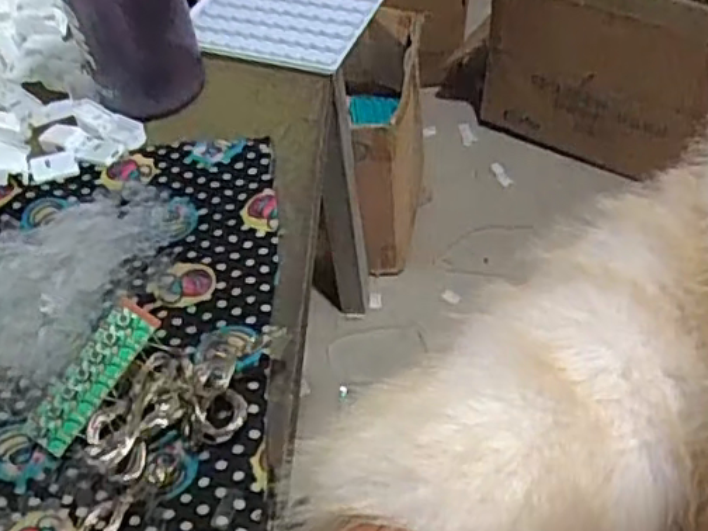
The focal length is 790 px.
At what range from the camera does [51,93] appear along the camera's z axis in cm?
53.9

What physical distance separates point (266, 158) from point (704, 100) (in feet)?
3.264

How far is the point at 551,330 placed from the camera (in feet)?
0.967

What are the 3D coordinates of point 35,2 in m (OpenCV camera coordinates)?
(-0.238, -0.197, 0.585)

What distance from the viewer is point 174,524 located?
1.073ft

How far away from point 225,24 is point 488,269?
0.822m

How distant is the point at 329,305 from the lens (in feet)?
4.188

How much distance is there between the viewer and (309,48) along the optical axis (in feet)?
1.788

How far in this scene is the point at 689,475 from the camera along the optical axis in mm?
260

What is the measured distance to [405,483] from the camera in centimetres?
24.7

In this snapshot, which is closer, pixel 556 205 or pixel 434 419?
pixel 434 419

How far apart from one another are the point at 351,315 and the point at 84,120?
31.87 inches

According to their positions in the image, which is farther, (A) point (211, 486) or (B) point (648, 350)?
(A) point (211, 486)

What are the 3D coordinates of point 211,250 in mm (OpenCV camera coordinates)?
(-78, -8, 427)

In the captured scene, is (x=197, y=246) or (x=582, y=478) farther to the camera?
(x=197, y=246)

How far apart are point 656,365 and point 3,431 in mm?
285

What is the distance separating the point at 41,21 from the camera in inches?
22.76

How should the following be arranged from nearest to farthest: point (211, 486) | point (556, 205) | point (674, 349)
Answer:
point (674, 349), point (211, 486), point (556, 205)

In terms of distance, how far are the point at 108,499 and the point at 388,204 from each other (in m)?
0.915

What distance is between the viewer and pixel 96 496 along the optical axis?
33.7 centimetres

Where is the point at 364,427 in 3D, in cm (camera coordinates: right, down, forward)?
(0.4, 5.7, 27.8)

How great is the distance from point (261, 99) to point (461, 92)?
116.4cm

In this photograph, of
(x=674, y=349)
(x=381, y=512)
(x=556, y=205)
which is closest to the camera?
(x=381, y=512)
